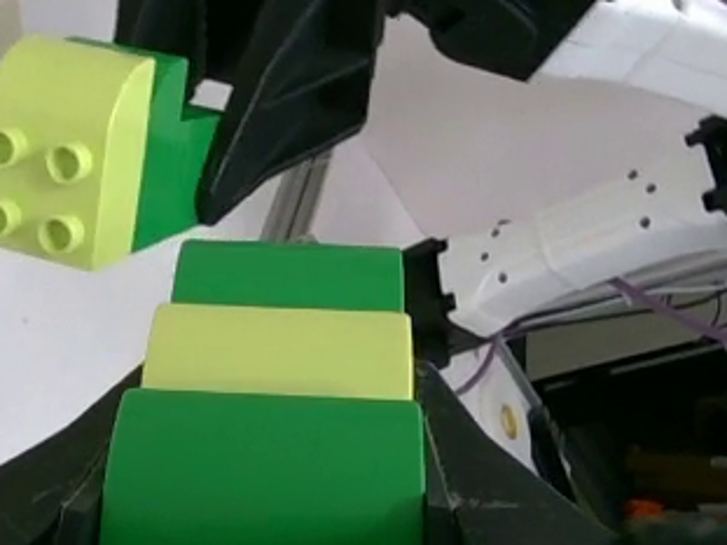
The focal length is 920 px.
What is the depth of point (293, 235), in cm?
79.6
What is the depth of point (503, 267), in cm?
61.4
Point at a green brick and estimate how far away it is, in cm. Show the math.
Pixel: (220, 272)
Opposite edges: (179, 270), (403, 280)
Span in the image = sqrt((403 - 179)^2 + (280 - 270)^2) = 224 px
Physical span: about 3.1 cm
Depth = focal length * physical span / span in the image = 920 * 3.1 / 224 = 12.7 cm
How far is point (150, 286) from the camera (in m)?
0.610
